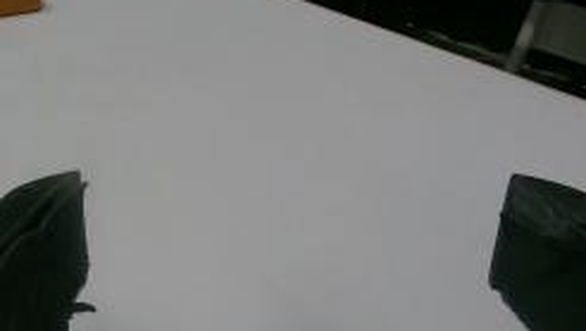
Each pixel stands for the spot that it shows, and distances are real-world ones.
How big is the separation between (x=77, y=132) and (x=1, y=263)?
0.251m

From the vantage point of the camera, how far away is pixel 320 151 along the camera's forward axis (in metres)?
0.316

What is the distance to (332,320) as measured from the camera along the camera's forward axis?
21.4cm

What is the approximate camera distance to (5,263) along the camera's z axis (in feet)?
0.201

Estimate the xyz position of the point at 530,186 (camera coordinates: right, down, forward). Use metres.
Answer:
(0.038, 0.003, 0.087)

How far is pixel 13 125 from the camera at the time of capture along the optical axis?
28.8 centimetres

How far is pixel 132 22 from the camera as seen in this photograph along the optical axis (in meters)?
0.432

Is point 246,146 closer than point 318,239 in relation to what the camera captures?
No

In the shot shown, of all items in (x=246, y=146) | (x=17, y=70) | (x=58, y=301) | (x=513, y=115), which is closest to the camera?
(x=58, y=301)

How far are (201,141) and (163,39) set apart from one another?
0.495 ft

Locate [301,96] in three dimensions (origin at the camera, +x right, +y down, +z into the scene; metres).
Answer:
(0.005, -0.049, 0.369)

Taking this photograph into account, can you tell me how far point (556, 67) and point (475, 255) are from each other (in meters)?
1.847

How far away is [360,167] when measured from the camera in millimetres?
309

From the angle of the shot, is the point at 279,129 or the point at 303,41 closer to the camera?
the point at 279,129

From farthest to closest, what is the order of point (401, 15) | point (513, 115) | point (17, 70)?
point (401, 15)
point (513, 115)
point (17, 70)

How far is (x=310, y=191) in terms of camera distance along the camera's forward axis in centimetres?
28.2

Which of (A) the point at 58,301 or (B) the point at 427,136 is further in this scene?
(B) the point at 427,136

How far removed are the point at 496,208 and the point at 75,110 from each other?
0.833 feet

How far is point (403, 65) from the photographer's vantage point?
1.454 ft

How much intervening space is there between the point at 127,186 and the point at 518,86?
12.95 inches

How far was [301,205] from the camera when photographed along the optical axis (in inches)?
10.67

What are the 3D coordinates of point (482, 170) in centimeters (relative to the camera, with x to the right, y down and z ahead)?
(11.4, 0.3, 32.8)

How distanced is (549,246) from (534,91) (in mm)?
392
